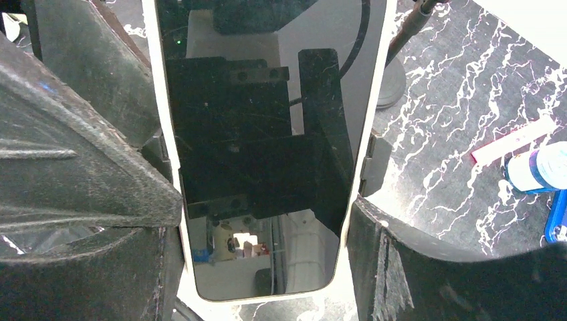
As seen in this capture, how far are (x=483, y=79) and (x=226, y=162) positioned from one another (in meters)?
0.556

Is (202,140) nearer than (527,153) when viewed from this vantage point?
Yes

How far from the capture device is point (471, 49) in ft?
1.672

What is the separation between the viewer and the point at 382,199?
0.416 m

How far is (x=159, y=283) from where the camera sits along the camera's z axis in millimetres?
102

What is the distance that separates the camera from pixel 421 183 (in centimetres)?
43.0

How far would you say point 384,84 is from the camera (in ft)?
1.459

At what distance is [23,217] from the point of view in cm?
8.1

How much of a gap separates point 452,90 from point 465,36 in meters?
0.120

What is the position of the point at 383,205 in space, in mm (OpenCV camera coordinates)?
(142, 60, 414)

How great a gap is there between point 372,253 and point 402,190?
35.4 centimetres

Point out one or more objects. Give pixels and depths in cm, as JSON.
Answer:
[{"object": "phone", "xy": [261, 134], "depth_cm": 10.4}, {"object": "blue-and-white bottle", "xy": [538, 167], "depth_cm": 40.3}, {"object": "pink strip", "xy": [511, 142], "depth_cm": 46.3}]

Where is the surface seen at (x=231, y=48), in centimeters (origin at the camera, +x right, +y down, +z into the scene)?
(-1.7, -3.6, 9.1)

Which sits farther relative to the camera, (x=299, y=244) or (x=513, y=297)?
(x=299, y=244)

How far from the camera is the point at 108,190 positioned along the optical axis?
8.5 cm

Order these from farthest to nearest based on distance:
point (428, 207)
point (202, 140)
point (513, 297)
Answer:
point (428, 207) → point (202, 140) → point (513, 297)

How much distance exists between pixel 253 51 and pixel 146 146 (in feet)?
0.162

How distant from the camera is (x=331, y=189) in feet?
0.385
